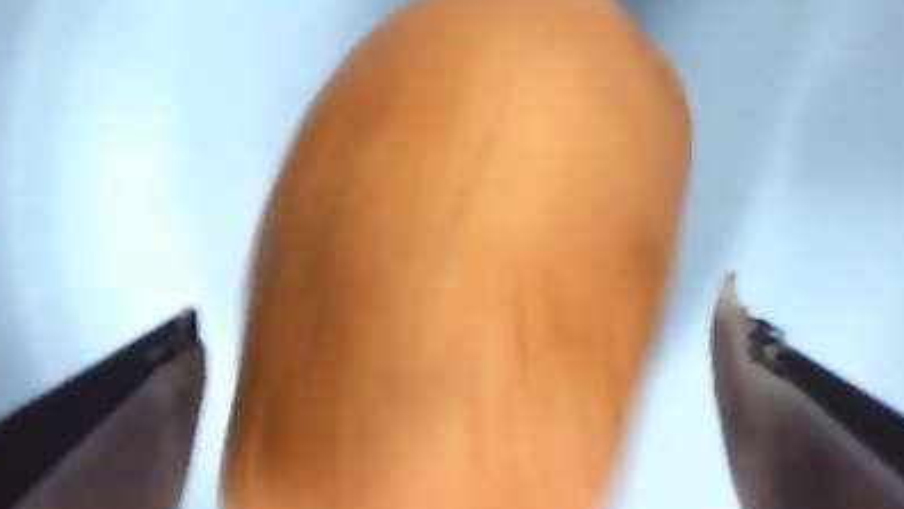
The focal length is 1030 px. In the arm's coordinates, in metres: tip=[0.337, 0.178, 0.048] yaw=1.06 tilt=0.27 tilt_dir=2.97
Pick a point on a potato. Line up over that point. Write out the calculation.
Potato: pixel (462, 261)
Where the gripper would land: (462, 337)
Offset right in the image ~ 0.001 m
Offset up in the image ~ 0.016 m
Image right, in the arm's axes = (cos(yaw), sin(yaw)) = (cos(1.06), sin(1.06)) = (0.489, 0.872)
Image up, in the arm's axes = (-sin(yaw), cos(yaw)) = (-0.872, 0.489)
Move = offset right * image right + offset up * image up = 0.001 * (0.489, 0.872) + 0.016 * (-0.872, 0.489) = (-0.013, 0.009) m
Goal = tip + move = (0.337, 0.178) + (-0.013, 0.009) = (0.324, 0.187) m
Distance to move = sqrt((-0.013)**2 + 0.009**2) = 0.016 m
Lined up before the move (within 0.02 m)? 0.016 < 0.02, so yes
